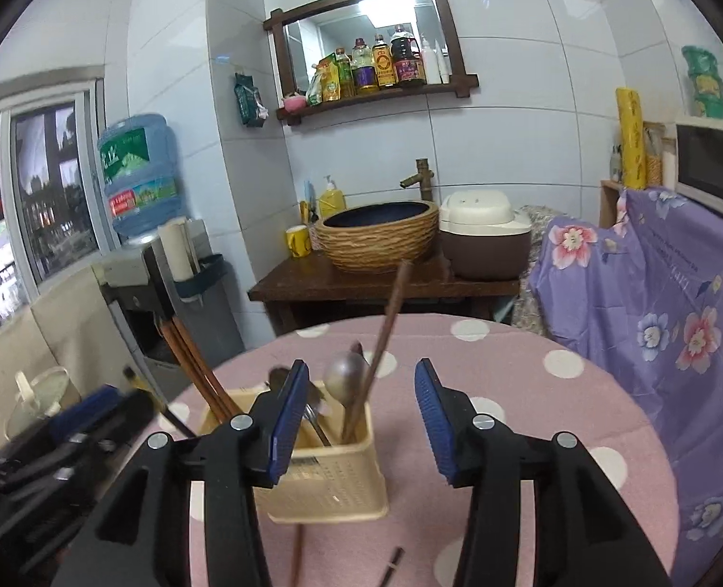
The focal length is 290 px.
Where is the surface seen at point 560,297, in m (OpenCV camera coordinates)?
(0.470, 0.010, 0.577)

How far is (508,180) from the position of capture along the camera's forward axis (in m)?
0.933

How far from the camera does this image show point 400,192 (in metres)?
1.062

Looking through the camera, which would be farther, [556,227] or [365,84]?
[365,84]

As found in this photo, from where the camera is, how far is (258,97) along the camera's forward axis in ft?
2.590

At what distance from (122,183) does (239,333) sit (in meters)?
0.705

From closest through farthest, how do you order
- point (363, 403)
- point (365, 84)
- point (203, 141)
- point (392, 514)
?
point (363, 403)
point (392, 514)
point (203, 141)
point (365, 84)

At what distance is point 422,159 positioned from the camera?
91.6cm

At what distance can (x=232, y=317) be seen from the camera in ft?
3.376

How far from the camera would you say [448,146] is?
3.078 ft

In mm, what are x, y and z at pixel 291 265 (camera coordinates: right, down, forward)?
(-247, -98, 1012)

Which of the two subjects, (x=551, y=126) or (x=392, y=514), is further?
(x=551, y=126)

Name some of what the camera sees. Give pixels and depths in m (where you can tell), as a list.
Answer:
- holder (332, 480): 0.190 m
- purple floral cloth (647, 289)

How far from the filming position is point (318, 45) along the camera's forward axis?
33.49 inches

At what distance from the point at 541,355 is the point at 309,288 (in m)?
0.612

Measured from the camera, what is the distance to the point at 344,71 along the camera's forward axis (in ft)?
2.695

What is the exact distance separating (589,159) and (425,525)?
1.241 m

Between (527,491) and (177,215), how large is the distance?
1.090 meters
